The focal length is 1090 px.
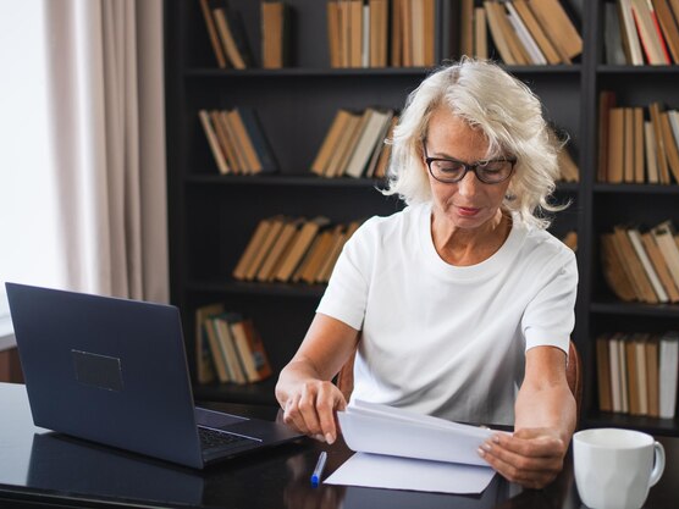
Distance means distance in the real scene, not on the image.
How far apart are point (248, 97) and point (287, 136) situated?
0.21 meters

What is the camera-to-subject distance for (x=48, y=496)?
1.48 meters

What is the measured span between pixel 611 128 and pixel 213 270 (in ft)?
5.07

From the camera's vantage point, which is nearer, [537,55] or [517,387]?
[517,387]

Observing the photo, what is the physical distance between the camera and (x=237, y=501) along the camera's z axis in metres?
1.44

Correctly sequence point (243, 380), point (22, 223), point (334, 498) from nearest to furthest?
point (334, 498) → point (22, 223) → point (243, 380)

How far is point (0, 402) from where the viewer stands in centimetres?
195

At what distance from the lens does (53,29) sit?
315 cm

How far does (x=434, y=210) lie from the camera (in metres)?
2.20

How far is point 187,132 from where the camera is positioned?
150 inches

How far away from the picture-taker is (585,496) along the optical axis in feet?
4.62

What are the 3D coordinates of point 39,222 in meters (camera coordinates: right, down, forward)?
(-0.89, -0.09, 3.25)

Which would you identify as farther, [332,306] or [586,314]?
[586,314]

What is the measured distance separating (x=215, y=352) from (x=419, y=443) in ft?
8.03

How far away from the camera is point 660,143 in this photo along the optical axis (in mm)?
3398

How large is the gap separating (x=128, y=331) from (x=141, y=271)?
2117 mm

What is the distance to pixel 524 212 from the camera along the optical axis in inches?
84.6

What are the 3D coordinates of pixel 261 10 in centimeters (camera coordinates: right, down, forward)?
(-28, -87, 386)

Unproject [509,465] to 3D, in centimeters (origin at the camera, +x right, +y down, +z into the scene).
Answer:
(23, 29, 148)

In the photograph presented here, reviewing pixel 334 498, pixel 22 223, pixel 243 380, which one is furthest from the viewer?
pixel 243 380

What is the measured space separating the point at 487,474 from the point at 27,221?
6.84 feet

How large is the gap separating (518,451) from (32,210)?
2142mm
